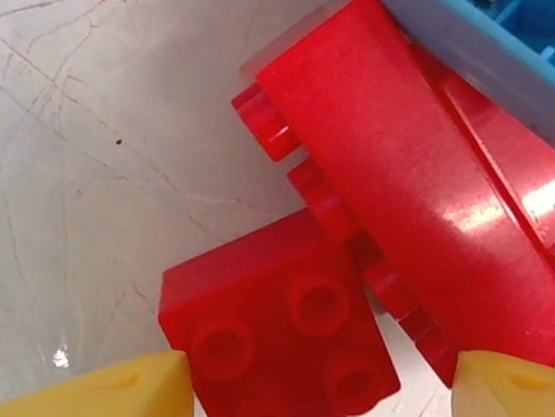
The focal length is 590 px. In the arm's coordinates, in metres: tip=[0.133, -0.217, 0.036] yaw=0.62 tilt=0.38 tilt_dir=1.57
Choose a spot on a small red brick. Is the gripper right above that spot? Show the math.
Small red brick: pixel (282, 360)
Going straight down, the gripper lands at: (322, 382)
Error right in the picture ~ -0.006 m
Error up in the picture ~ 0.003 m
Picture right, in the arm's axes = (cos(yaw), sin(yaw)) = (cos(0.62), sin(0.62)) = (0.814, 0.581)
Picture up, in the arm's axes = (-sin(yaw), cos(yaw)) = (-0.581, 0.814)
Move = error right * picture right + error up * picture up = -0.006 * (0.814, 0.581) + 0.003 * (-0.581, 0.814) = (-0.007, -0.001) m
Target = tip + move = (0.133, -0.217) + (-0.007, -0.001) = (0.126, -0.218) m
Distance to move = sqrt((-0.007)**2 + (-0.001)**2) = 0.007 m
Lined up (within 0.02 m)? 0.007 < 0.02, so yes
